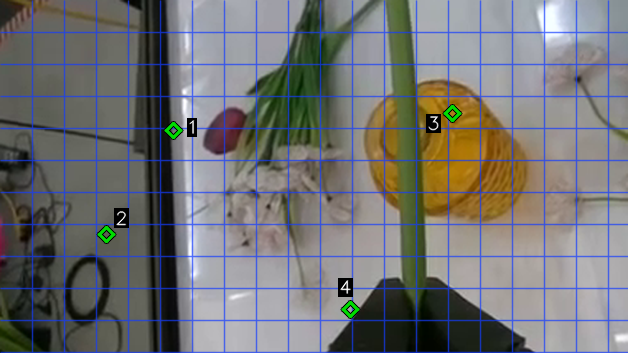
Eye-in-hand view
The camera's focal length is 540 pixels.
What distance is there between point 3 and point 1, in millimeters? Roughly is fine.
Approx. 363 mm
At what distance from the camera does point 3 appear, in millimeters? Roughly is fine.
Approx. 260 mm
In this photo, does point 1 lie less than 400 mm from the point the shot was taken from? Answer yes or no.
No
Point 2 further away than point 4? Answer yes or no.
Yes
